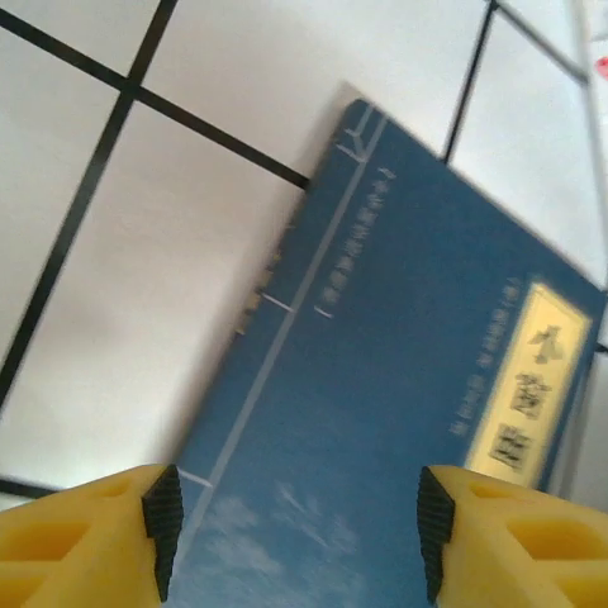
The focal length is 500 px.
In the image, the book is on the right.
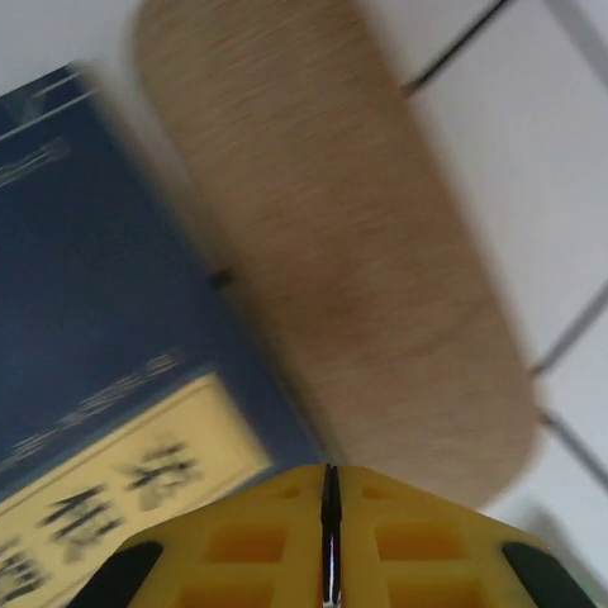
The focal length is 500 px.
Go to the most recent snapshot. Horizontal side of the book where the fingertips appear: right
